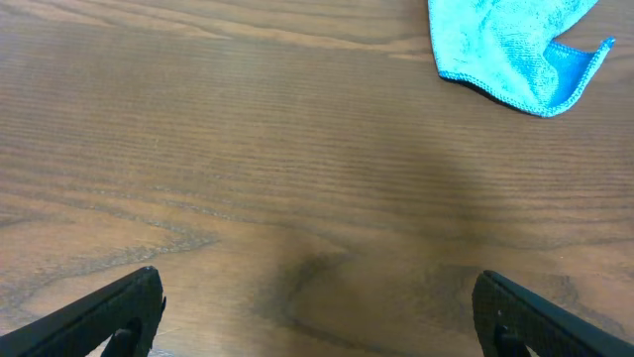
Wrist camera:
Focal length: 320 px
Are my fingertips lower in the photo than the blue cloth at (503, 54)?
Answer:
Yes.
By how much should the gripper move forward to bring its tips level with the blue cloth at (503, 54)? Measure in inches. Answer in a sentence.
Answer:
It's 8.8 in.
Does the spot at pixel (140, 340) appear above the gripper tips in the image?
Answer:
No.
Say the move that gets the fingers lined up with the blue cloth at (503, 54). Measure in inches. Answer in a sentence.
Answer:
Shift 6.4 in right and 2.1 in up.
